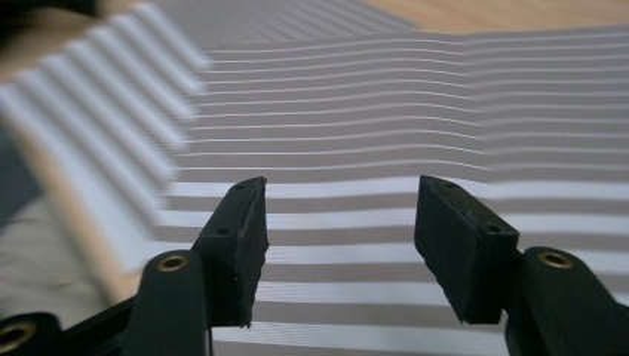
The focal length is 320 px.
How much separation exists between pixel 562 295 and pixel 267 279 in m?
0.17

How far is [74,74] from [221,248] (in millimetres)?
313

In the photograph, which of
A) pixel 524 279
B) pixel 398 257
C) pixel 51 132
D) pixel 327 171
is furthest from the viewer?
pixel 51 132

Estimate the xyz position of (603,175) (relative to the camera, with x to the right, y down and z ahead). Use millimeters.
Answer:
(184, -1, 203)

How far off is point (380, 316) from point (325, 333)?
32 millimetres

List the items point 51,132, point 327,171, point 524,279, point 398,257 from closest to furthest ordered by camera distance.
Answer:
point 524,279 → point 398,257 → point 327,171 → point 51,132

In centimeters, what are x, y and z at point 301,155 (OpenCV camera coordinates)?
(-0.9, -1.7, 24.0)

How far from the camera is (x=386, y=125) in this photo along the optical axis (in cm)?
24.4

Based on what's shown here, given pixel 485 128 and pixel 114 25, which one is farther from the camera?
pixel 114 25

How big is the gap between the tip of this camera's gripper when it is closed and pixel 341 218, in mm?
102

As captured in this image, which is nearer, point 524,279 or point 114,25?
point 524,279

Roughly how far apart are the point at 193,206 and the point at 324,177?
0.10 metres

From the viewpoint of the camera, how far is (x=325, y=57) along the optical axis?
0.29 meters

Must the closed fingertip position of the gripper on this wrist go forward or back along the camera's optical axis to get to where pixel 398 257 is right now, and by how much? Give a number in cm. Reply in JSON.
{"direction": "forward", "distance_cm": 8.2}

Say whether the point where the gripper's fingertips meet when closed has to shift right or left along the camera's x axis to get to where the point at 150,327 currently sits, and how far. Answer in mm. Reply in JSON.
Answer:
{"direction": "left", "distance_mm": 35}

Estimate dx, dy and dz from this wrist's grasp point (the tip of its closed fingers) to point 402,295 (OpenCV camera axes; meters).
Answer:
(0.042, 0.061, 0.071)

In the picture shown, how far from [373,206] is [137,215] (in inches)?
6.60

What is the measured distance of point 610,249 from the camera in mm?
181

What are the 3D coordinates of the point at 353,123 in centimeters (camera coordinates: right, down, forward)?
(3.1, -4.1, 24.8)

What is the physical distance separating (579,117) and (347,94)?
6.56 inches

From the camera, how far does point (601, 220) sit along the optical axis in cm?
19.0

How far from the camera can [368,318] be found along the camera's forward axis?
0.595ft

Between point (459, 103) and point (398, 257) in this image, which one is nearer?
point (398, 257)

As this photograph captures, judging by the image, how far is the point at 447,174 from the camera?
218mm

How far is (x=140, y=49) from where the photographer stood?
0.984 feet

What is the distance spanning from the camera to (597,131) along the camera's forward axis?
0.22m

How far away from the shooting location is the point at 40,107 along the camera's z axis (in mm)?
284
